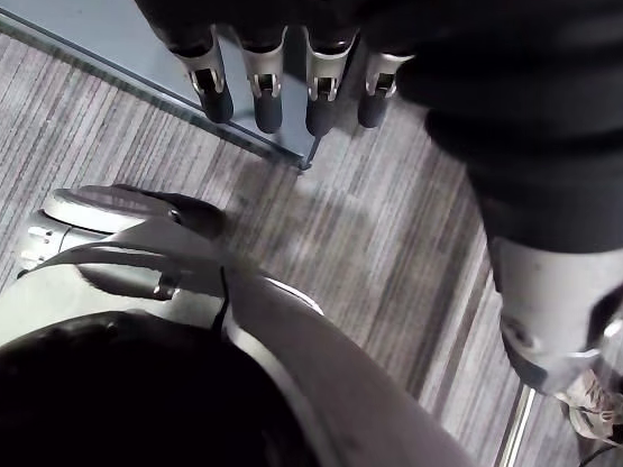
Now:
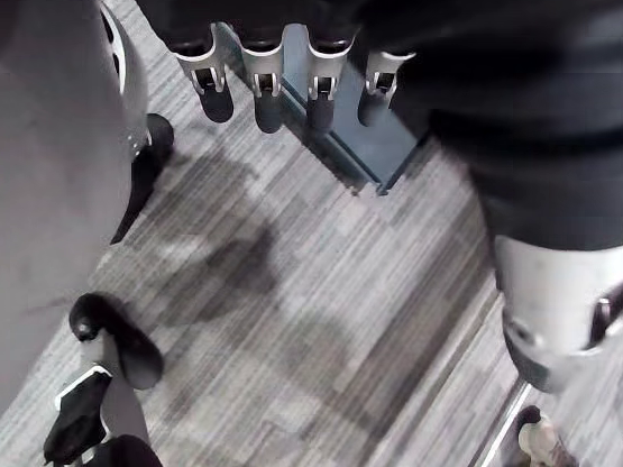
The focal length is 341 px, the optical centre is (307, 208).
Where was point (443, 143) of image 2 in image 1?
on the gripper
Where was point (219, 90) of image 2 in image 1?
on the gripper
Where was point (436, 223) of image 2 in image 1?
[403, 175]
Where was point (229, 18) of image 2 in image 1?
on the gripper
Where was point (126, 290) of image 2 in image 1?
hidden
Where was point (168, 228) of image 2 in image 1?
hidden
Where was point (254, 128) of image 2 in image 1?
[159, 139]
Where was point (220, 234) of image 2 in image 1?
hidden
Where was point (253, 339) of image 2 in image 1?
hidden
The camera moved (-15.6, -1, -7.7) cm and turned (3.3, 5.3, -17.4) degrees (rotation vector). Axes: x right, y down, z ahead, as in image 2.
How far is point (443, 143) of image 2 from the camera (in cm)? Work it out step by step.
Match in image 1: it moves with the camera, so can't triangulate
Estimated depth ~ 8.7 cm
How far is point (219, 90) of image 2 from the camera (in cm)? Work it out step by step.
Match in image 1: it moves with the camera, so can't triangulate
Estimated depth ~ 13.5 cm
